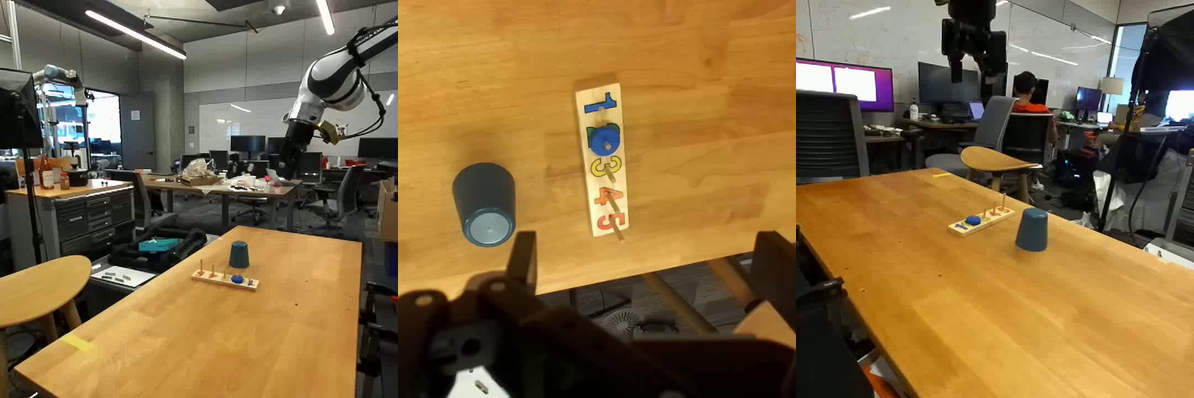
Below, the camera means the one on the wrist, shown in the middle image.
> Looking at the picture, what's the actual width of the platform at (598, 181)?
~2 in
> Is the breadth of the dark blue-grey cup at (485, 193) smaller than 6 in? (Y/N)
Y
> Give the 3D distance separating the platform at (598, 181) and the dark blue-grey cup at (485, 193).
~6 in
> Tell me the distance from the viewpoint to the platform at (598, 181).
~21 in
